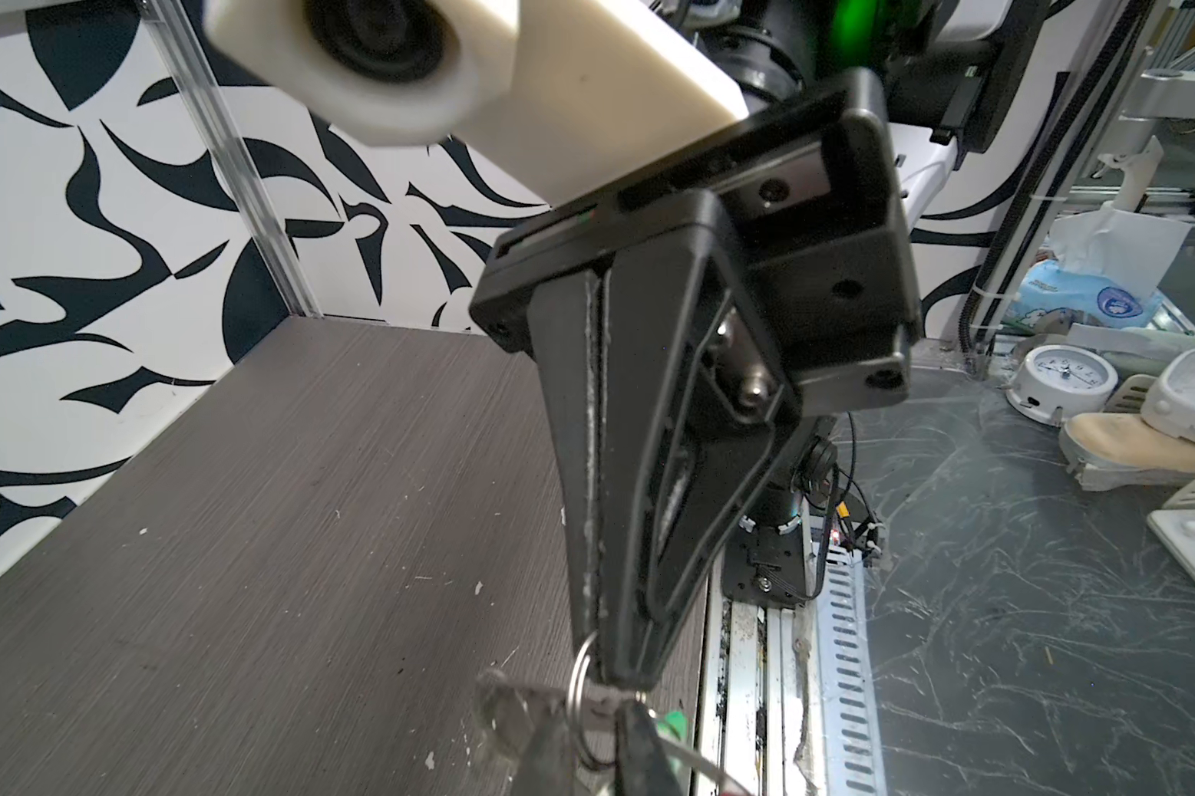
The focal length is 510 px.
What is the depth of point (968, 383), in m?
0.621
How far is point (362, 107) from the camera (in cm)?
8.4
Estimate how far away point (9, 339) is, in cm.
54.9
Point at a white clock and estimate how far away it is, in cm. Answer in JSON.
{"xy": [1065, 381], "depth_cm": 55.3}
